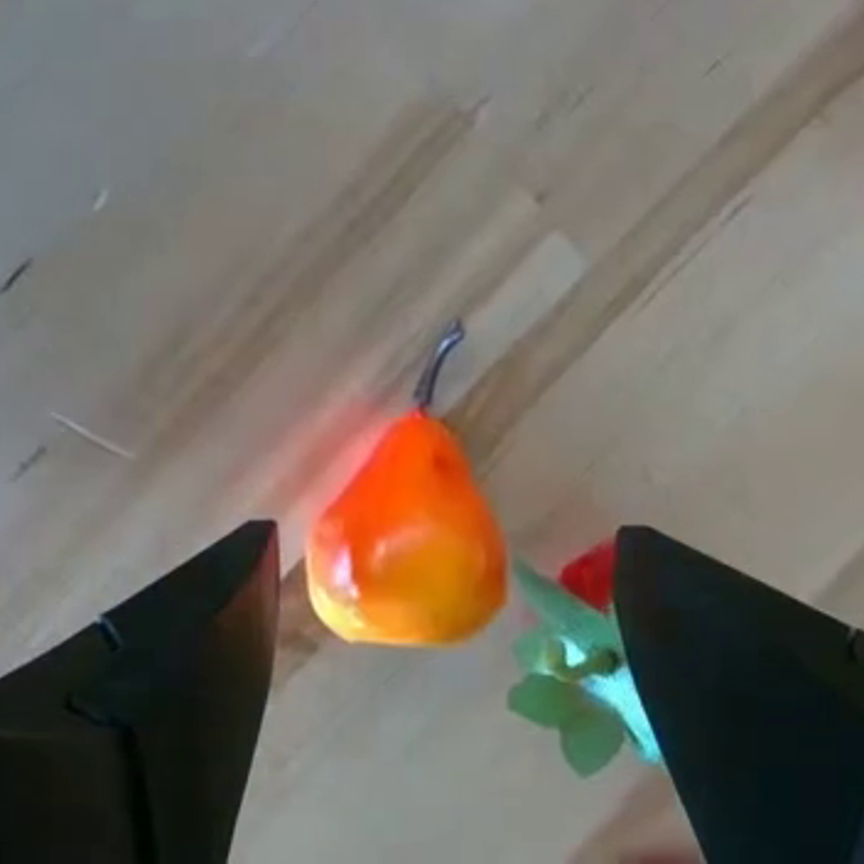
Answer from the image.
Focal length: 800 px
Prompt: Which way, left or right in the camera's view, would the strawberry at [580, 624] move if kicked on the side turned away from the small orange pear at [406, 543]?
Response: left

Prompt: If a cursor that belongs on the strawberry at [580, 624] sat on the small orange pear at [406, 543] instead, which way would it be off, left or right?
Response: left

